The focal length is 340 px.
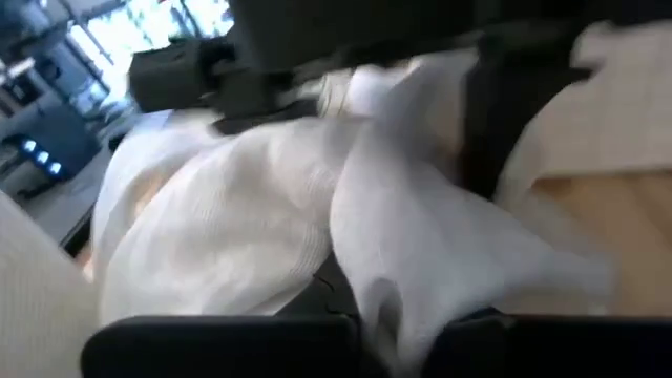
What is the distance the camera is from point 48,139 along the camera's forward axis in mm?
2913

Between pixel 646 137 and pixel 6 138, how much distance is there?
3733 mm

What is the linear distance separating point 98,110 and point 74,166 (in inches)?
38.48

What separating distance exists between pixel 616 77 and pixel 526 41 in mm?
177

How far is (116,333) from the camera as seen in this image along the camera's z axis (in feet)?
0.117

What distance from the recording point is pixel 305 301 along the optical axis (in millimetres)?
64

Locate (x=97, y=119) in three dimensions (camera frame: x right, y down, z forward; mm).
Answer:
(-2592, -782, 3606)

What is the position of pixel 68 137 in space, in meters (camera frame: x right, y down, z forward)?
(-2.478, -0.505, 3.082)

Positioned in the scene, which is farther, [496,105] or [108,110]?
[108,110]

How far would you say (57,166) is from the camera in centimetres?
290.4

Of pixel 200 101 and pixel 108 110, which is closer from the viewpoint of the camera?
pixel 200 101

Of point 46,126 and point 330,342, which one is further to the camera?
point 46,126

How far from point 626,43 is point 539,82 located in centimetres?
16.2

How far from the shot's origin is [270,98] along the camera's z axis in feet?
0.414

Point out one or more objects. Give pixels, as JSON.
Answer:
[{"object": "white garment", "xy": [383, 298]}]

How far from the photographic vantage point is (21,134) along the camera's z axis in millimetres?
2734

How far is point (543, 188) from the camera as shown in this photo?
0.281 metres

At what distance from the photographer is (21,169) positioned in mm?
2879
